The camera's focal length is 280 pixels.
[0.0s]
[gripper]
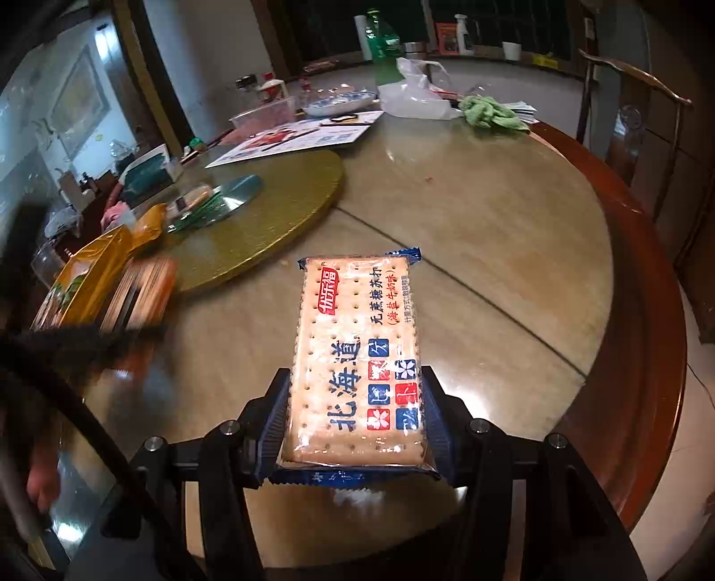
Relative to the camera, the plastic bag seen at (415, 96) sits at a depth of 34 cm.
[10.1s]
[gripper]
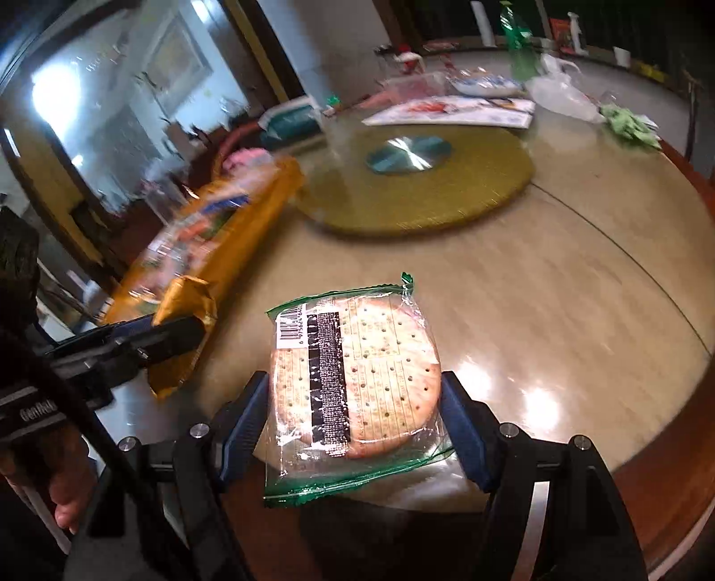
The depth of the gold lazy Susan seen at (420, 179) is 28 cm.
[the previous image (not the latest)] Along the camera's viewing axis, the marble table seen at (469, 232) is 21 cm out.
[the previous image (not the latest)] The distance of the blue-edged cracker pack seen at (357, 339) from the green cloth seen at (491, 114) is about 42 cm.
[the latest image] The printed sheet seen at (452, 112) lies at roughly 39 cm from the camera.
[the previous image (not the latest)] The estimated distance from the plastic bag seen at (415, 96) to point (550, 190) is 26 cm.
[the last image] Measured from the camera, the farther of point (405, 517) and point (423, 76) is point (423, 76).
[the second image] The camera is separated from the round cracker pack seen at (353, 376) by 10 cm.
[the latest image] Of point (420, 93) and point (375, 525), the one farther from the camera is point (420, 93).
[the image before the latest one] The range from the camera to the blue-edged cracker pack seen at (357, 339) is 12 cm.
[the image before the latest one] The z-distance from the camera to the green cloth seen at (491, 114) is 32 cm.
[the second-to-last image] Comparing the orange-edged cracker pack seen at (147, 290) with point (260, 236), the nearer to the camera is the orange-edged cracker pack seen at (147, 290).
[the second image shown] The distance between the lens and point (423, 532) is 11 cm.
